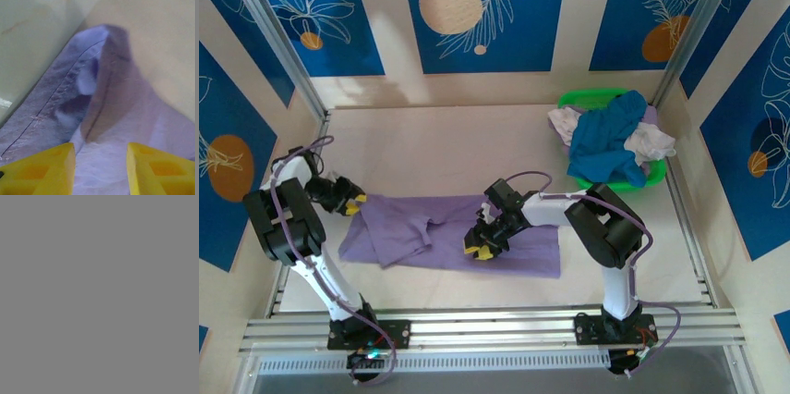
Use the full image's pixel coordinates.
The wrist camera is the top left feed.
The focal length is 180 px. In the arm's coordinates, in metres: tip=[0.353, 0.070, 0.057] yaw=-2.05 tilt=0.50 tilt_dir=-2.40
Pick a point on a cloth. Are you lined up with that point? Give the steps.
Cloth: at (134, 113)
Going straight down, the gripper lands at: (73, 107)
Offset right in the picture: about 0.056 m
Offset up in the picture: about -0.033 m
Picture right, in the arm's axes = (cos(yaw), sin(yaw)) = (cos(-2.05), sin(-2.05)) = (-0.461, -0.887)
Picture up, in the arm's axes = (-sin(yaw), cos(yaw)) = (0.887, -0.461)
Move = offset right * picture right + offset up * picture up = 0.056 * (-0.461, -0.887) + (-0.033) * (0.887, -0.461) = (-0.055, -0.034) m
Goal = tip + move = (0.353, 0.070) + (-0.055, -0.034) = (0.298, 0.036) m
Distance to move = sqrt((-0.055)^2 + (-0.034)^2) = 0.065 m
Lined up (within 0.02 m)? 0.065 >= 0.02, so no
